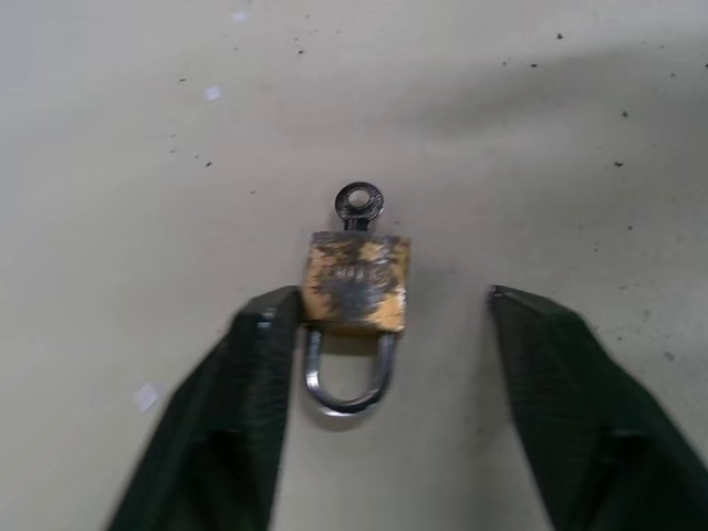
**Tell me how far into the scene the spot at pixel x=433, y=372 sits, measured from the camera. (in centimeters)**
Approximately 10 centimeters

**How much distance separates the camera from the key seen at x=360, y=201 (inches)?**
Approximately 4 inches

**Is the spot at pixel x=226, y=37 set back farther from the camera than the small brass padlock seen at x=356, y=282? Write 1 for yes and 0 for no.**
1

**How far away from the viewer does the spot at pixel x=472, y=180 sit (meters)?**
Approximately 0.12 meters

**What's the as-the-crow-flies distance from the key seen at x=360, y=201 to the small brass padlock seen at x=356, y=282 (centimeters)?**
Approximately 2 centimeters

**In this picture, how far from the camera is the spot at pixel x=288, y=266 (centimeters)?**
Approximately 11 centimeters

